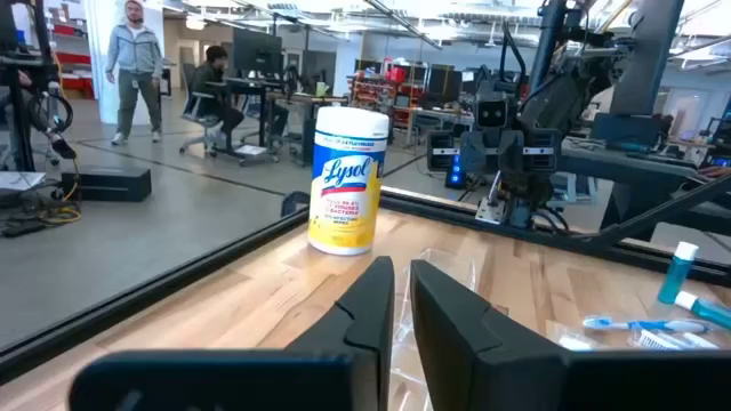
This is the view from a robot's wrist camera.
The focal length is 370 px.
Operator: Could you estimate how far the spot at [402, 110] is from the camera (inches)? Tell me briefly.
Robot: The estimated depth of the spot at [402, 110] from the camera is 171.7in.
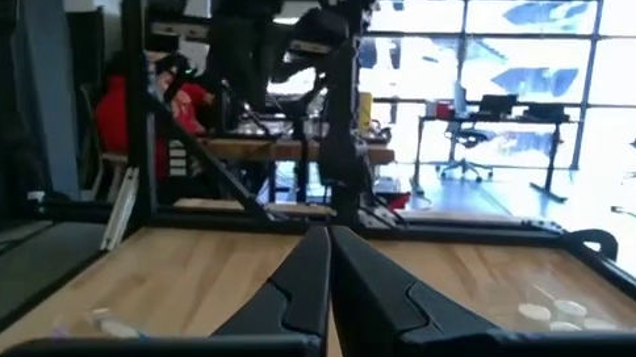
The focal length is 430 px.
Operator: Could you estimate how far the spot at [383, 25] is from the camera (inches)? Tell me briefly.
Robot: The estimated depth of the spot at [383, 25] from the camera is 173.9in.
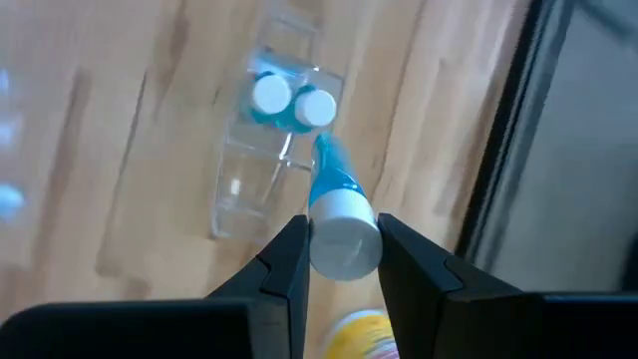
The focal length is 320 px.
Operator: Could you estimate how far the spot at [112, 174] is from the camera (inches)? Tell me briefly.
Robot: The estimated depth of the spot at [112, 174] from the camera is 10.2in.
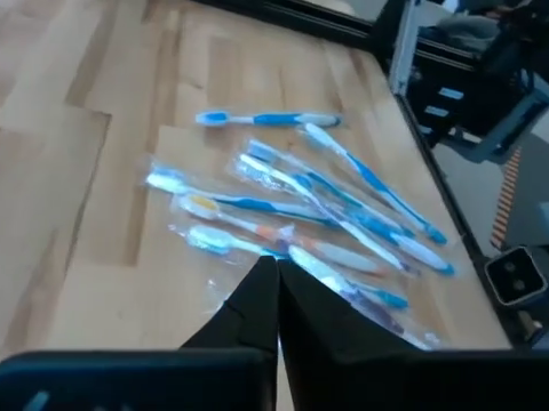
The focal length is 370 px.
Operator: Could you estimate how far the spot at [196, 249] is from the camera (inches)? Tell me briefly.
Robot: The estimated depth of the spot at [196, 249] from the camera is 10.9in.
